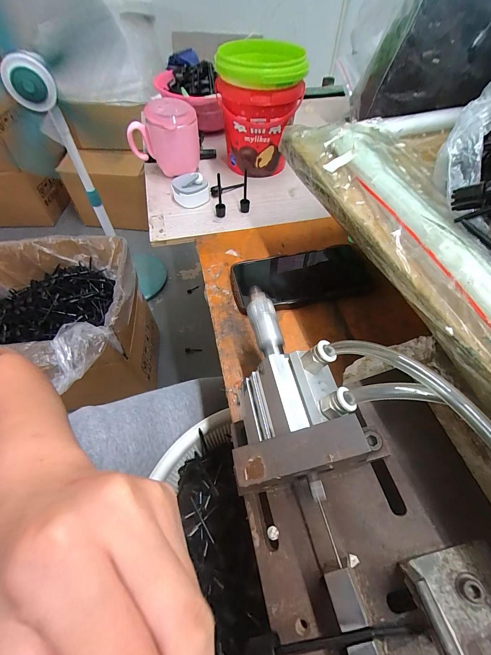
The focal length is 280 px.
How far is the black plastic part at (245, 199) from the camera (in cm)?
42.6
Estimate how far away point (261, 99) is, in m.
0.409
